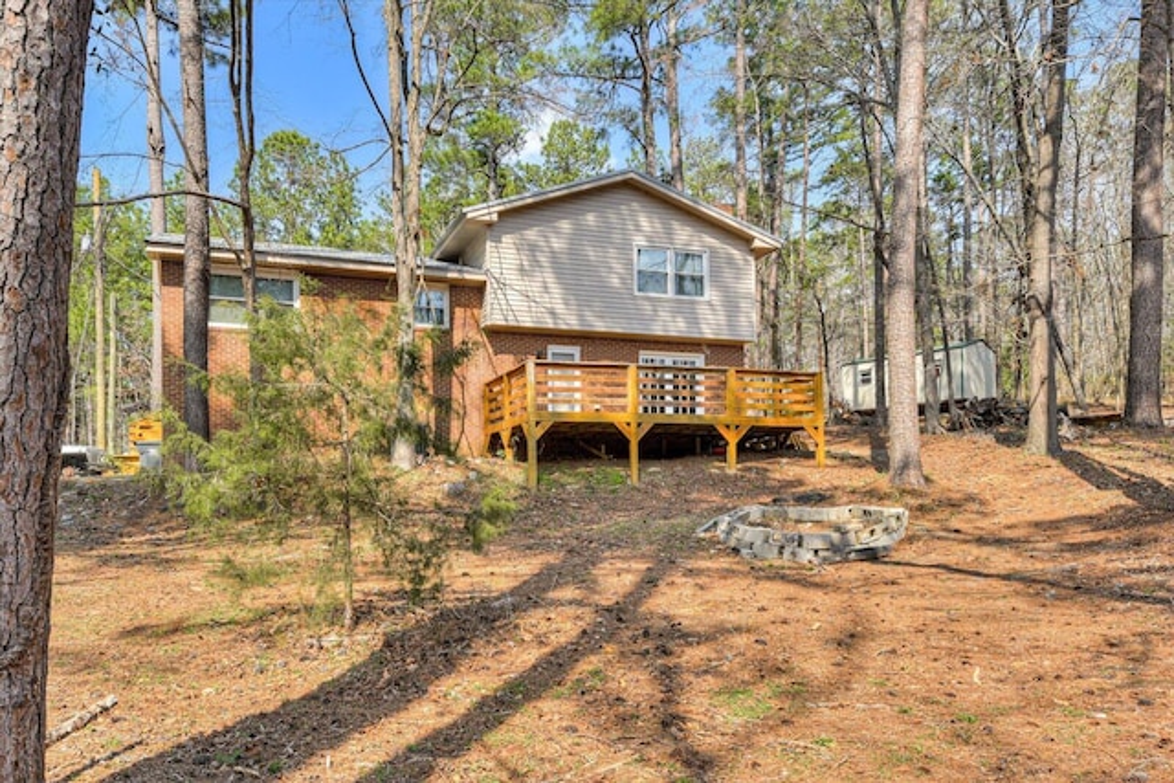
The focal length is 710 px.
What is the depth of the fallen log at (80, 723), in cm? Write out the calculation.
Edge pixels: (44, 741), (117, 698)
Actual size ≈ 45.7 cm
Size in the image = √((117 - 44)² + (741 - 698)²) = 85 px
Distance from the camera = focal length × actual size / size in the image = 710 × 45.7 / 85 = 381.7 cm
